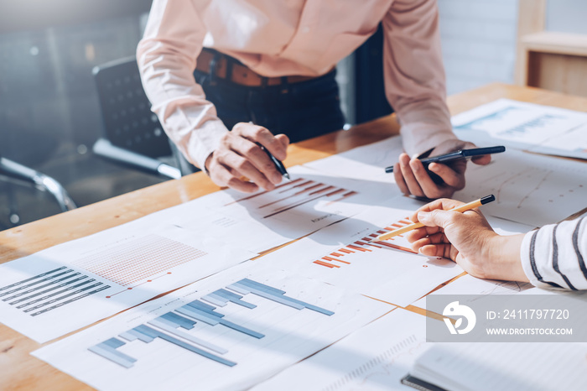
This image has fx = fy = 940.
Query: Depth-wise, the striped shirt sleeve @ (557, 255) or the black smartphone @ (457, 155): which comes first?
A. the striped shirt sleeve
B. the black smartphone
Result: A
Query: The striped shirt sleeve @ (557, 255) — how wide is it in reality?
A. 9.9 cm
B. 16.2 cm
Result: A
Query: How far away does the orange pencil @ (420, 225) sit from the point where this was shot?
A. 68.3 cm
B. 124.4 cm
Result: B
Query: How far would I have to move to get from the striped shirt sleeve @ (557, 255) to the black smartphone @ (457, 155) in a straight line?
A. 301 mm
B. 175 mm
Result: A
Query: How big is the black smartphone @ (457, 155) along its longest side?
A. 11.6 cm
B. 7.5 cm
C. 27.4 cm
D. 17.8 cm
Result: D
